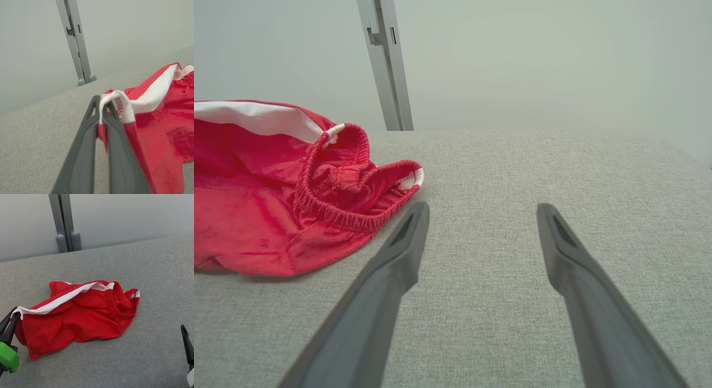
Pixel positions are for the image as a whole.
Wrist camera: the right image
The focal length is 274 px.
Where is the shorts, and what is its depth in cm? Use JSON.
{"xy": [229, 200], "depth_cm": 23.3}
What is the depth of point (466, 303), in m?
0.20
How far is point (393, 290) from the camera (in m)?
0.07
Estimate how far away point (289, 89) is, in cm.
71.2
